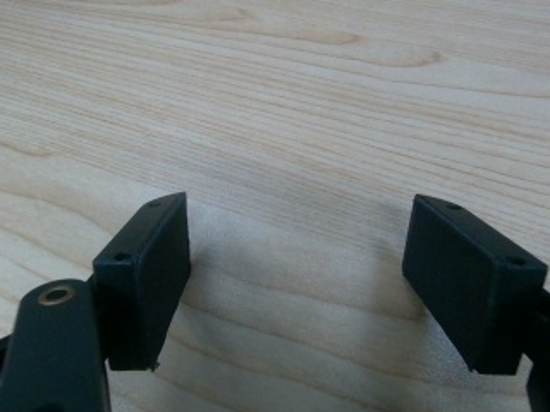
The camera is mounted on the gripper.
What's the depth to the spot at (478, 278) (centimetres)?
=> 6.9
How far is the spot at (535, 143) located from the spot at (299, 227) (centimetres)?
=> 9.2
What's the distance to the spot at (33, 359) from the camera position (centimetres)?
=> 4.9
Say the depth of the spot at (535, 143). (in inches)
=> 5.4
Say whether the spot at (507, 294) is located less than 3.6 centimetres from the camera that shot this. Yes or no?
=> No
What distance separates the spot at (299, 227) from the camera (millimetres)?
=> 118
